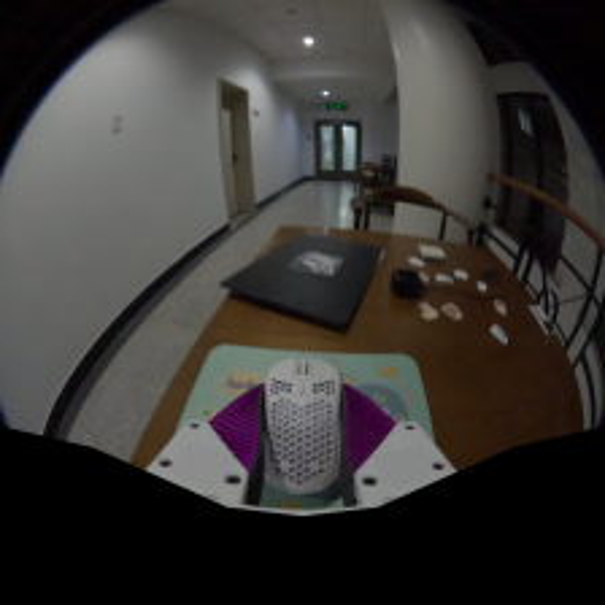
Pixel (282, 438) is 9.0 centimeters above the table.
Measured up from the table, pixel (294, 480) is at 7.2 centimeters.
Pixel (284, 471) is 7.7 centimeters above the table.
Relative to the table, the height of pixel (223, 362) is 0.0 centimeters.
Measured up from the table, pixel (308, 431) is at 9.3 centimeters.
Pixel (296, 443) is 8.9 centimeters above the table.
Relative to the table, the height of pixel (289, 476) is 7.5 centimeters.
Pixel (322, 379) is 10.4 centimeters above the table.
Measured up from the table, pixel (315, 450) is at 8.6 centimeters.
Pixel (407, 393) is 0.0 centimeters above the table.
